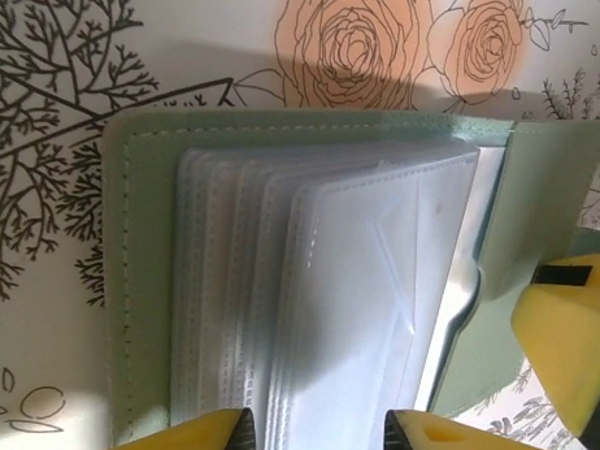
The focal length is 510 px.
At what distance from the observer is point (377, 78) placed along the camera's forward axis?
0.359ft

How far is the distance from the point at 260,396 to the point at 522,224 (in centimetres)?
10.2

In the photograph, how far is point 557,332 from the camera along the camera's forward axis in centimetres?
13.5

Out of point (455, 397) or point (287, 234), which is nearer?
point (287, 234)

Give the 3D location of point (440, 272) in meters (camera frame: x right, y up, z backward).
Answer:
(0.035, -0.012, -0.123)

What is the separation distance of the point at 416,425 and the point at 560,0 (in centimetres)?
12.0

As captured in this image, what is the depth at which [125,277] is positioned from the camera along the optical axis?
0.091 metres

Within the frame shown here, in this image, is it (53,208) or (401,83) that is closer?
(53,208)

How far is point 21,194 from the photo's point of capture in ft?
0.256

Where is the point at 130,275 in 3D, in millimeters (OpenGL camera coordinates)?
(-30, -9, -91)

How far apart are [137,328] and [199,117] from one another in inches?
1.60

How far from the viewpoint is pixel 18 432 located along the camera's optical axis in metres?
0.091

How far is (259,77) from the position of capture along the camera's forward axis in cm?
9.4

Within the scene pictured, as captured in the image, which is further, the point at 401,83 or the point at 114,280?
the point at 401,83

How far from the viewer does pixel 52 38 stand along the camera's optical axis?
7.3cm

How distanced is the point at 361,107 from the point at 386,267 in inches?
1.37

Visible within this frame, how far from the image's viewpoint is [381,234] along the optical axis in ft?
0.322

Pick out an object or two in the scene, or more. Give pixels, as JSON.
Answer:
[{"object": "fanned clear sleeves", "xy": [333, 298]}]
